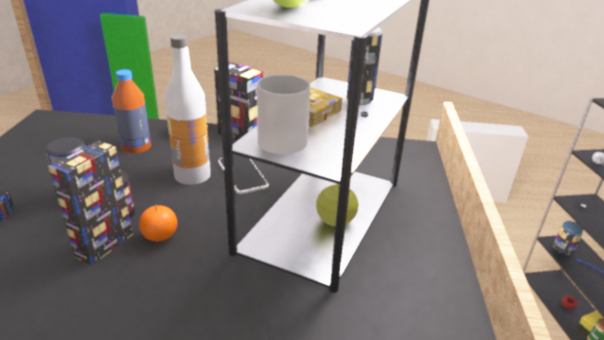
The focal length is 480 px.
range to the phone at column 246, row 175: 41.0 in
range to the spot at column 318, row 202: 34.8 in
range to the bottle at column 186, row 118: 37.0 in
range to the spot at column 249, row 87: 43.3 in
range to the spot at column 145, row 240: 34.0 in
